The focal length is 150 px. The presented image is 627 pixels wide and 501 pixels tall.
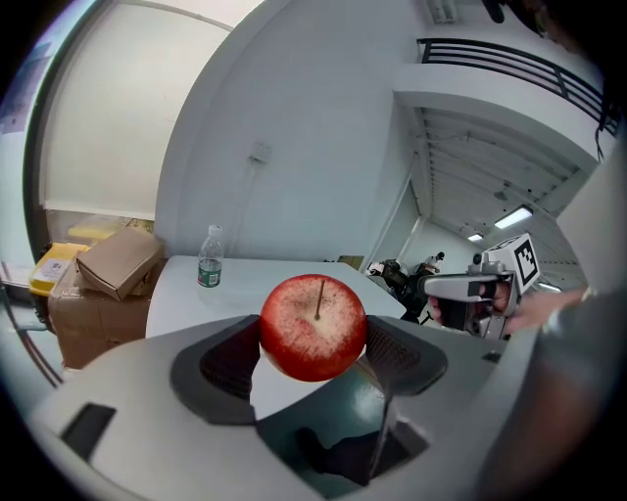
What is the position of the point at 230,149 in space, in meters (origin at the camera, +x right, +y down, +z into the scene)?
(-0.331, -0.400, 0.478)

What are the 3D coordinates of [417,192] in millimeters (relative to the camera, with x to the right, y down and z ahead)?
(2602, -1431, 3130)

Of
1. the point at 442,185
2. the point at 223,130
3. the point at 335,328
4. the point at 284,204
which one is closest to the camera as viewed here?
the point at 335,328

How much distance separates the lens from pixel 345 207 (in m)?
1.182

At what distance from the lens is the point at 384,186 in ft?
4.953

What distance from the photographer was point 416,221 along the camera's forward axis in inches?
193.79

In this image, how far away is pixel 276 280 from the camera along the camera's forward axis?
2.021 feet

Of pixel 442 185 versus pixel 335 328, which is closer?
pixel 335 328

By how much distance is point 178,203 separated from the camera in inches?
17.20

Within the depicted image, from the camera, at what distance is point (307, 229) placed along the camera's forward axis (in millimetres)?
1001

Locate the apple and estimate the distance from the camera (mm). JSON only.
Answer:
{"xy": [314, 326], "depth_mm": 75}

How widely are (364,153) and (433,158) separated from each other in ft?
6.639

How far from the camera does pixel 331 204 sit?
1.041m

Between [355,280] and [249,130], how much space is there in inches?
38.47

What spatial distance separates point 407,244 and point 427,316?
388.5 cm

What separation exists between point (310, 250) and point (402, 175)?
5.749 feet

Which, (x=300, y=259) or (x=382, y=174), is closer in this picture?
(x=300, y=259)

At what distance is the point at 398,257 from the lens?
5193 millimetres
